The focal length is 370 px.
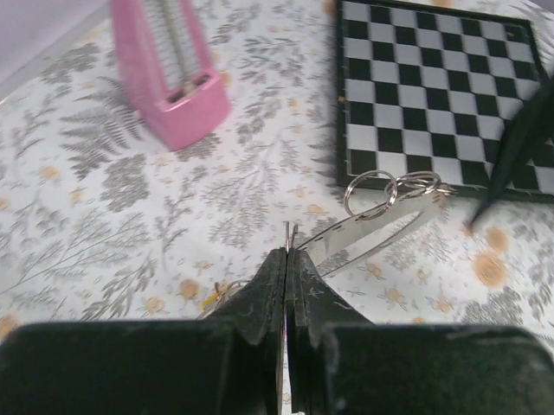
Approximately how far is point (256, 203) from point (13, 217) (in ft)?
0.850

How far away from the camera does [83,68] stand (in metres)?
0.486

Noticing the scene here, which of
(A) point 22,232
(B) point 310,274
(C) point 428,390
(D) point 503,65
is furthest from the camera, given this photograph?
(D) point 503,65

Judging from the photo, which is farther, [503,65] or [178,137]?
[503,65]

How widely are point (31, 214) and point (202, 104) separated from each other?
21.9 cm

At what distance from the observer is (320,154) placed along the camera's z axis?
46.6cm

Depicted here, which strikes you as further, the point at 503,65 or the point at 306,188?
the point at 503,65

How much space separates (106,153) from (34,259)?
0.137 m

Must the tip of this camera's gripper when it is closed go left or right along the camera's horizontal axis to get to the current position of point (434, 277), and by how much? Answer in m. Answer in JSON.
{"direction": "right", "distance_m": 0.176}

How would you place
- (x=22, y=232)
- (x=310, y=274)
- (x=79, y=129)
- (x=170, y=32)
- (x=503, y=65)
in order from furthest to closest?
(x=503, y=65) → (x=79, y=129) → (x=22, y=232) → (x=170, y=32) → (x=310, y=274)

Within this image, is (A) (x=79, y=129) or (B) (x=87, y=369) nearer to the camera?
(B) (x=87, y=369)

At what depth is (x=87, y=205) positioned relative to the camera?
0.419 meters

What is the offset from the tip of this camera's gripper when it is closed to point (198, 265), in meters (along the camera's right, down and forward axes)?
(-0.089, 0.043, 0.255)

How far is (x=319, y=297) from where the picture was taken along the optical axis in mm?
92

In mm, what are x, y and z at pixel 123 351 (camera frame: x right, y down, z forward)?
(-13, 12, 32)

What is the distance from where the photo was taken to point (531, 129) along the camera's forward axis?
188 millimetres

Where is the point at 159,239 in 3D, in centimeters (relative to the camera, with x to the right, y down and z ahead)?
(-12.7, 3.5, 41.1)

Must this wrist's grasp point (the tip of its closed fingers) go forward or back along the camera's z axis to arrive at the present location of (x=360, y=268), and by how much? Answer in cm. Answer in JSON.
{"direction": "forward", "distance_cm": 26.7}

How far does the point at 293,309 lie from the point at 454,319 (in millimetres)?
386

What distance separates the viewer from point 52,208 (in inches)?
16.34

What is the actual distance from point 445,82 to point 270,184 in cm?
28.5

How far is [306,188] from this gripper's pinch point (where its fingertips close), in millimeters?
304

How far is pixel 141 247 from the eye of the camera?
0.406 meters

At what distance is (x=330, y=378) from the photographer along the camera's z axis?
3.1 centimetres

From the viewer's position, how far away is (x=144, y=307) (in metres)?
0.384

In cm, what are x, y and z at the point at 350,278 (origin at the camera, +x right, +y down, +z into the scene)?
(8.2, 8.0, 41.1)

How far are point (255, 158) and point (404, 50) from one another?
268 millimetres
